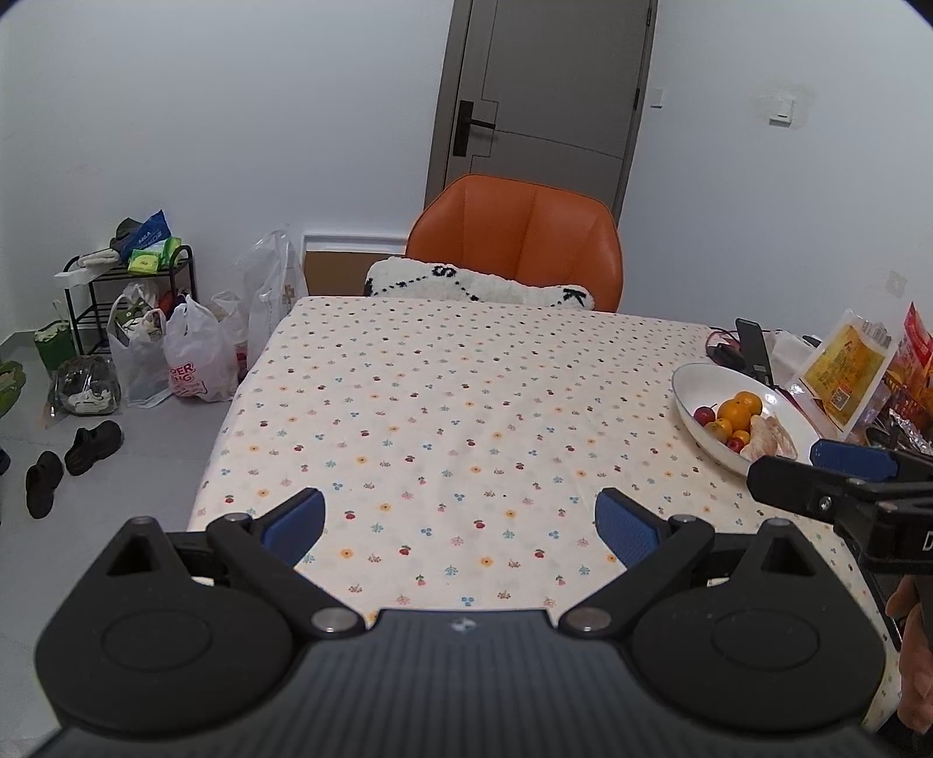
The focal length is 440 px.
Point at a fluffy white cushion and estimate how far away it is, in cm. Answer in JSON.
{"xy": [479, 286], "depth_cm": 87.9}
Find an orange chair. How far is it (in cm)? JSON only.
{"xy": [519, 239], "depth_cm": 95.0}
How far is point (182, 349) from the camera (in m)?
1.254
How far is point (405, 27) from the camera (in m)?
1.233
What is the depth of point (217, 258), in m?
1.602
